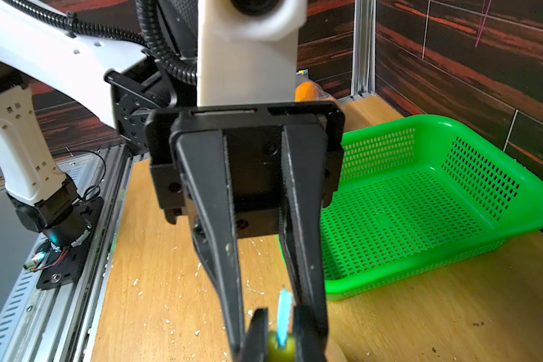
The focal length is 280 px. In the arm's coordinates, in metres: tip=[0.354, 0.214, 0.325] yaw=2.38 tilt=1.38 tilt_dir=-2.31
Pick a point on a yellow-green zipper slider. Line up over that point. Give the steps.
Yellow-green zipper slider: at (280, 352)
Where the gripper would land: below the image
Error right in the image ≈ 0.003 m
Error up in the image ≈ -0.012 m (measured in the arm's xy plane; from this camera angle, the point appears above the landing spot)
Image right, in the arm's axes = (cos(yaw), sin(yaw)) = (cos(2.38), sin(2.38)) = (-0.724, 0.690)
Image up, in the arm's axes = (-sin(yaw), cos(yaw)) = (-0.690, -0.724)
Move = error right × image right + error up × image up = 0.003 × (-0.724, 0.690) + (-0.012) × (-0.690, -0.724) = (0.006, 0.011) m
New position = tip + move = (0.354, 0.214) + (0.006, 0.011) = (0.360, 0.225) m
Length of the move = √(0.006² + 0.011²) = 0.013 m
Lined up before the move (within 0.02 m)? 0.013 < 0.02, so yes
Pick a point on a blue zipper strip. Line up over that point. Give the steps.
Blue zipper strip: at (283, 304)
Where the gripper would land: below the image
Error right in the image ≈ 0.004 m
Error up in the image ≈ 0.003 m
Image right, in the arm's axes = (cos(yaw), sin(yaw)) = (cos(2.38), sin(2.38)) = (-0.724, 0.690)
Image up, in the arm's axes = (-sin(yaw), cos(yaw)) = (-0.690, -0.724)
Move = error right × image right + error up × image up = 0.004 × (-0.724, 0.690) + 0.003 × (-0.690, -0.724) = (-0.005, 0.001) m
New position = tip + move = (0.354, 0.214) + (-0.005, 0.001) = (0.349, 0.215) m
Length of the move = √((-0.005)² + 0.001²) = 0.005 m
Lined up before the move (within 0.02 m)? 0.005 < 0.02, so yes
